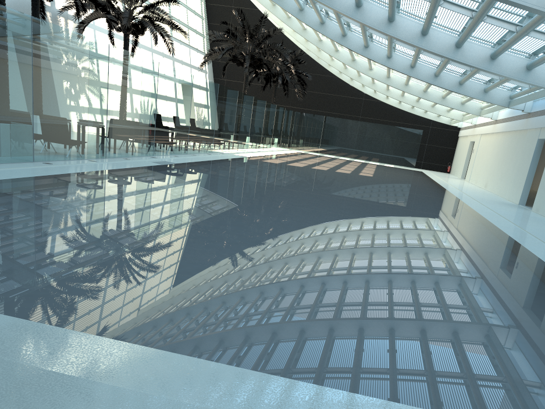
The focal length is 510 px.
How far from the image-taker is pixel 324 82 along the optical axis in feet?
130

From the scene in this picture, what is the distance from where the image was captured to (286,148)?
38.0 meters

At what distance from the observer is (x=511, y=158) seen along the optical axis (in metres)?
21.2

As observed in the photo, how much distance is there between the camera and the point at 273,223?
26.2ft

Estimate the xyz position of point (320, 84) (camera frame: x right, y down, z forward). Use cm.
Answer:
(357, -863, 3983)

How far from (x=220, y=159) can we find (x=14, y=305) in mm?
16443

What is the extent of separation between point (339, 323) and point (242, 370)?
1259 mm

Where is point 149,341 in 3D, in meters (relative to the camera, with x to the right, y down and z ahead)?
(-0.79, 0.86, 3.14)

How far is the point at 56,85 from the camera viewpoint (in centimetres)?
1120

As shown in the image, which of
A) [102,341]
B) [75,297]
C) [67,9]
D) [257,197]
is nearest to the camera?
[102,341]

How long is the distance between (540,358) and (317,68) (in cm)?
3762

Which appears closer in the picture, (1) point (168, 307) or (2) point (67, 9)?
(1) point (168, 307)

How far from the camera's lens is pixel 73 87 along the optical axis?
1181 centimetres

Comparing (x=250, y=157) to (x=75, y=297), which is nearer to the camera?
(x=75, y=297)

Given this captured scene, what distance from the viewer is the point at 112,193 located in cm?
858

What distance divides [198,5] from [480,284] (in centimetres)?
3730

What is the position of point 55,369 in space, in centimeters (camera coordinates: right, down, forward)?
(-115, 86, 258)

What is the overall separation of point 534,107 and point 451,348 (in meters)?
18.2

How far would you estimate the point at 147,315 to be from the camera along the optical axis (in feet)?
11.7

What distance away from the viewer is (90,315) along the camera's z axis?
3.43 metres

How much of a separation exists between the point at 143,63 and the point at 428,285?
38.4ft

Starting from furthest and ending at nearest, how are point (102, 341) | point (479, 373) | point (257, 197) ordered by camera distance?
point (257, 197)
point (479, 373)
point (102, 341)
